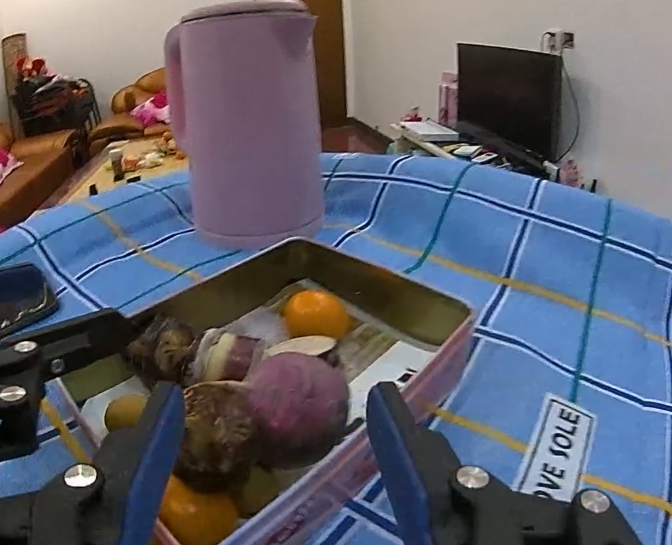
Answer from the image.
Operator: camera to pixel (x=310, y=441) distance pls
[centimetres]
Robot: 16.6
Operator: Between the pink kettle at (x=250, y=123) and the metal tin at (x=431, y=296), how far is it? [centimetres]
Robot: 21.5
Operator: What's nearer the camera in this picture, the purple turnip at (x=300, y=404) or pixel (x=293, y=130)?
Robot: purple turnip at (x=300, y=404)
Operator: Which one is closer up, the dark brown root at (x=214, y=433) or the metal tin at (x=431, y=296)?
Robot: dark brown root
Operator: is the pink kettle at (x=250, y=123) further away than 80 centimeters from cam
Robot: No
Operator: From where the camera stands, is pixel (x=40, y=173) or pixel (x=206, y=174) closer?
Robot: pixel (x=206, y=174)
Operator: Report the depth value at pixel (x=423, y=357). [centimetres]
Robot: 27.3
